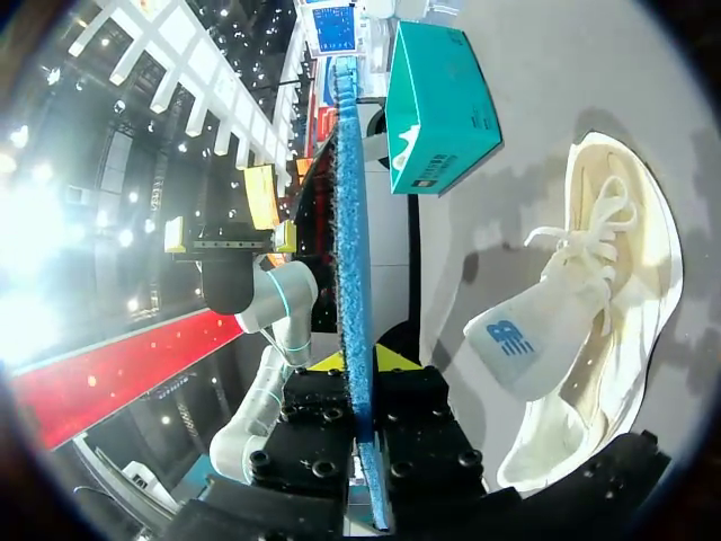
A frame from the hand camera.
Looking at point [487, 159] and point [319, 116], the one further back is point [319, 116].
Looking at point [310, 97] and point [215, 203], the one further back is point [310, 97].
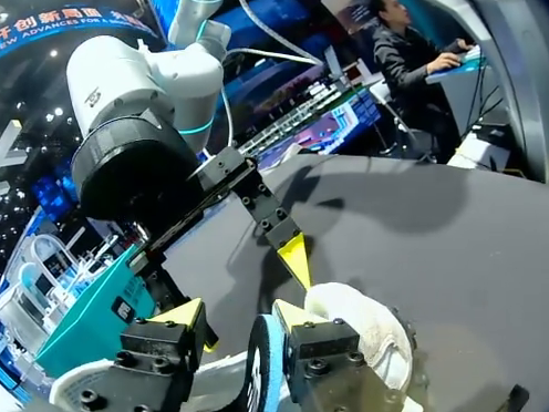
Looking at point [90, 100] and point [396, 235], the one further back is point [396, 235].
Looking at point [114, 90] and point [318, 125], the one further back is point [318, 125].
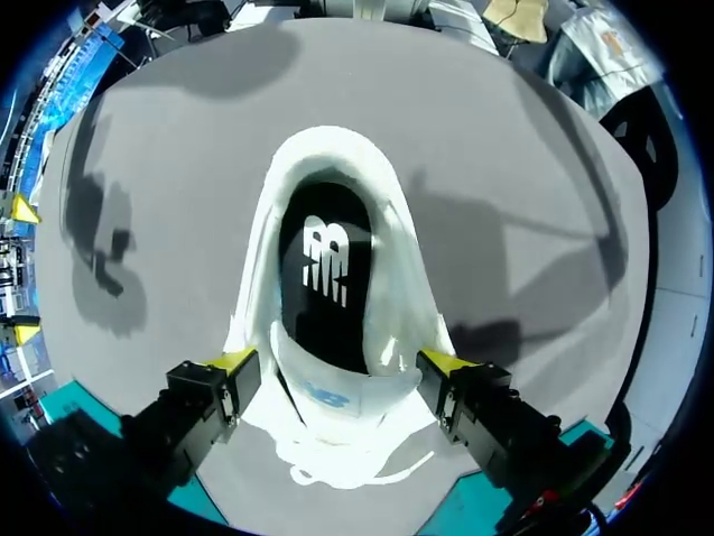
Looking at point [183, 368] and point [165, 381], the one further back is point [165, 381].
